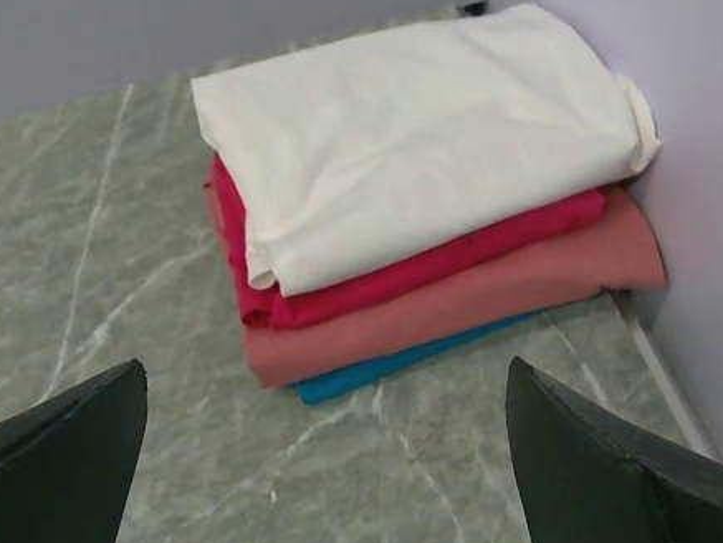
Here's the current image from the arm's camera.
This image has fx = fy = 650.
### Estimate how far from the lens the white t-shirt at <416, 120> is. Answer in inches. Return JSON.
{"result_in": 18.0}

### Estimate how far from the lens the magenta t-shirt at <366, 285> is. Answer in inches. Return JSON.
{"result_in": 15.9}

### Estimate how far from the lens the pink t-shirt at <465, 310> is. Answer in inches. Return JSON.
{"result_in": 16.5}

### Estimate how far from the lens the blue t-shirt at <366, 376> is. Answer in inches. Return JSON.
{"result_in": 17.1}

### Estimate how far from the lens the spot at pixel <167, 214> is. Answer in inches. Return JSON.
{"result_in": 21.2}

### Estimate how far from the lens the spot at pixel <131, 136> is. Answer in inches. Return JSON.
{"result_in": 23.3}

